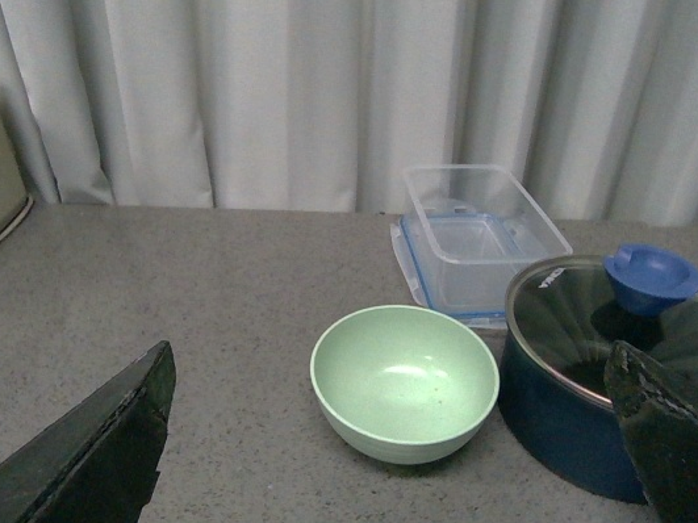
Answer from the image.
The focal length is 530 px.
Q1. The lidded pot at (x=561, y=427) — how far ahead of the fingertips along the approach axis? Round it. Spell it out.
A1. Seventeen centimetres.

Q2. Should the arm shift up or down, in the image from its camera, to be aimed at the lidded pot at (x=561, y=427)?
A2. Down.

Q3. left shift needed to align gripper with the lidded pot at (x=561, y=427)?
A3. No.

